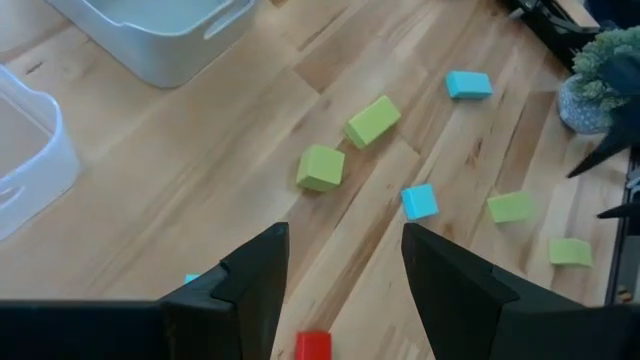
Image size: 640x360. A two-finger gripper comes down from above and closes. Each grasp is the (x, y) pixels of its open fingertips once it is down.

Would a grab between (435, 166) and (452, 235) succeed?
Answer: No

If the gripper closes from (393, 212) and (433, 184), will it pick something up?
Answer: Yes

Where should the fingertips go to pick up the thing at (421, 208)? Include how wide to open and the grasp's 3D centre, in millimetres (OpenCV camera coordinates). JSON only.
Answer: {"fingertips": [[410, 166], [425, 240]], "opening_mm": 77, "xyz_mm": [99, 20, 337]}

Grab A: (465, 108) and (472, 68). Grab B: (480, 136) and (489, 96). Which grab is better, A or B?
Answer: A

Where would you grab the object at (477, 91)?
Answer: [[461, 69], [471, 105]]

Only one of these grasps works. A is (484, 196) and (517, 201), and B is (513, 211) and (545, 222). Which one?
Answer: A

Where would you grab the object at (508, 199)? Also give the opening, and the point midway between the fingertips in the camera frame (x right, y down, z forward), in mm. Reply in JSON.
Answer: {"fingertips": [[497, 187], [509, 230]], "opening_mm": 51, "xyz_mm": [213, 30, 378]}

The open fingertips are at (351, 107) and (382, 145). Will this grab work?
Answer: Yes

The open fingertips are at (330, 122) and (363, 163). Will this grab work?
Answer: No

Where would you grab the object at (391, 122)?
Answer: [[355, 104], [385, 143]]

